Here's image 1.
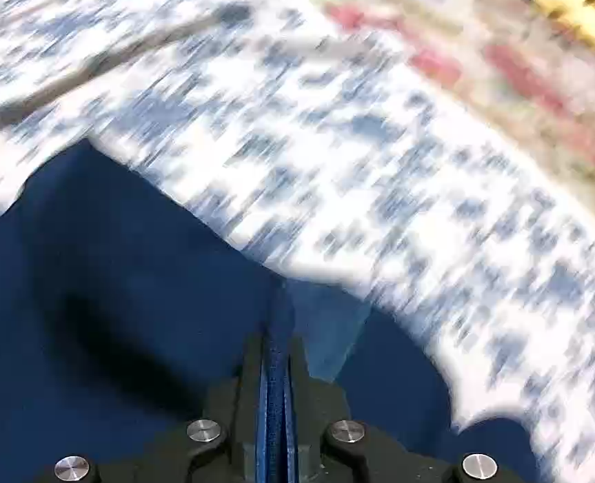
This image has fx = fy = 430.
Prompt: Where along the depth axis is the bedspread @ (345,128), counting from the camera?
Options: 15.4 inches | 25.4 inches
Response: 15.4 inches

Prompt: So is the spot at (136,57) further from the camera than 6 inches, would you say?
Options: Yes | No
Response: Yes

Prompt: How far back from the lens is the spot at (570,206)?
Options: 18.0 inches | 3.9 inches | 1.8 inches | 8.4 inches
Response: 18.0 inches

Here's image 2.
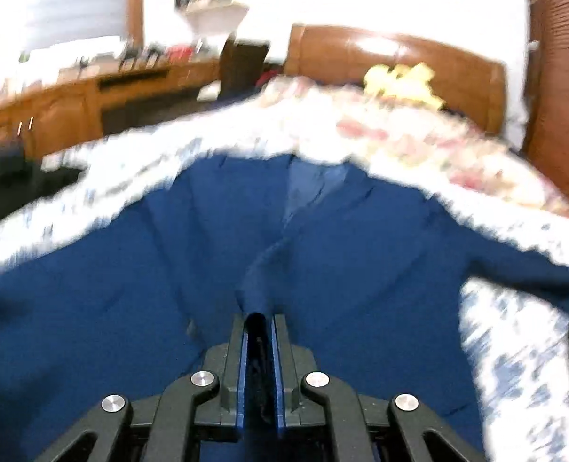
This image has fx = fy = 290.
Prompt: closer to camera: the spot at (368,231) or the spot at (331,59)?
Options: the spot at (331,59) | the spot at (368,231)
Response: the spot at (368,231)

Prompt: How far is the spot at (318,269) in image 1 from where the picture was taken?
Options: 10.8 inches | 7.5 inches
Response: 10.8 inches

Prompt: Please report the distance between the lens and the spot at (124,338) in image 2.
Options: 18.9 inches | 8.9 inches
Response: 8.9 inches

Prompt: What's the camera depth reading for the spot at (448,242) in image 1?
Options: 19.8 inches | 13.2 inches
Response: 13.2 inches

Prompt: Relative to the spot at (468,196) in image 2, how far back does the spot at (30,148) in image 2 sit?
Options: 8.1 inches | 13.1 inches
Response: 8.1 inches

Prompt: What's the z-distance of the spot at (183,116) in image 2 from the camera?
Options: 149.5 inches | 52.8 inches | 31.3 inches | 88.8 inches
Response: 52.8 inches

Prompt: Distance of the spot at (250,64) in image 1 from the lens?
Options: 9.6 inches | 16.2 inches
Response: 16.2 inches

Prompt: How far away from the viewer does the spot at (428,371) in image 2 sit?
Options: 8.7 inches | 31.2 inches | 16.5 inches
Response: 8.7 inches

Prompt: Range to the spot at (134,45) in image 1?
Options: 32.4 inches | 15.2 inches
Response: 15.2 inches

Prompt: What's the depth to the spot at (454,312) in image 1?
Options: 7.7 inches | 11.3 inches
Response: 11.3 inches

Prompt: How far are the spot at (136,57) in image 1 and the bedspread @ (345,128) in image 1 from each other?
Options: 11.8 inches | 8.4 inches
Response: 8.4 inches

